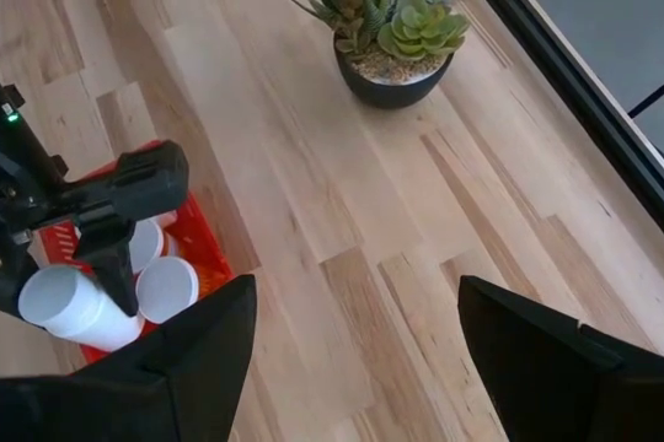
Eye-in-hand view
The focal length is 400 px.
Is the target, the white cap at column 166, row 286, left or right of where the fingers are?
left
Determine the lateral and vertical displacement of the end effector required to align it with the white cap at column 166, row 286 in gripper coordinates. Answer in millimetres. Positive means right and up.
-118, -80
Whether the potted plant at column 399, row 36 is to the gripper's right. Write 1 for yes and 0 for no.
1
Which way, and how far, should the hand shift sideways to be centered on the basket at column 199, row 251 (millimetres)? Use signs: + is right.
-110
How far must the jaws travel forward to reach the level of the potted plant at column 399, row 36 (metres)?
0.249
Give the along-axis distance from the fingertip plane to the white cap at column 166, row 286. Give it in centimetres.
14.1
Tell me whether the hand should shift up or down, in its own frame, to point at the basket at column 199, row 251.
down
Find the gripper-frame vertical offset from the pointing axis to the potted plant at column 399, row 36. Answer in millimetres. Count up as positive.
83
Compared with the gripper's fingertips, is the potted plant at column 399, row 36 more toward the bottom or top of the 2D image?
top
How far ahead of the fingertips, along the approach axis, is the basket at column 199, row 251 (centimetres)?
19.2
